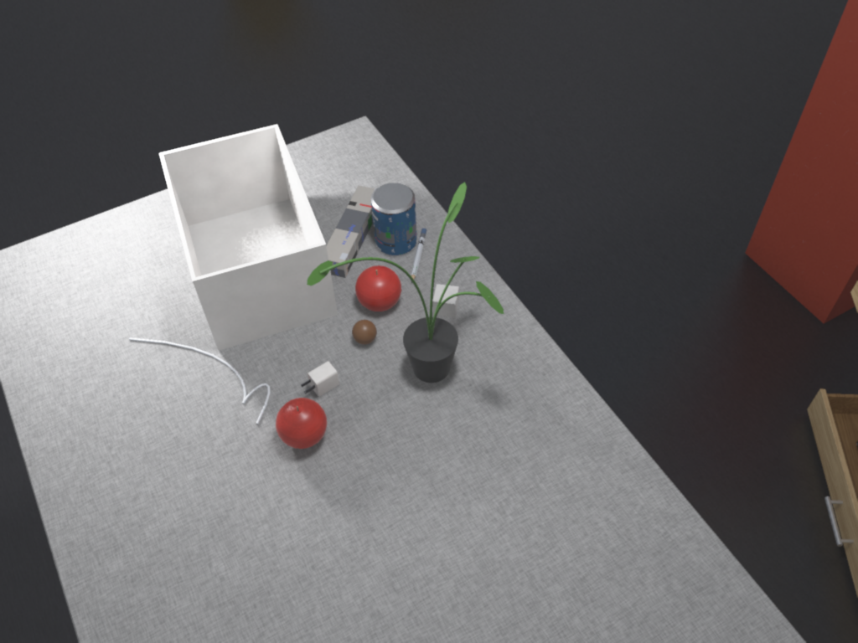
The photo places the plug near [322, 379] at a depth of 1.25 meters.
The photo places the pencil near [418, 253] at a depth of 1.45 meters.
The photo places the ball near [364, 331] at a depth of 1.31 meters.
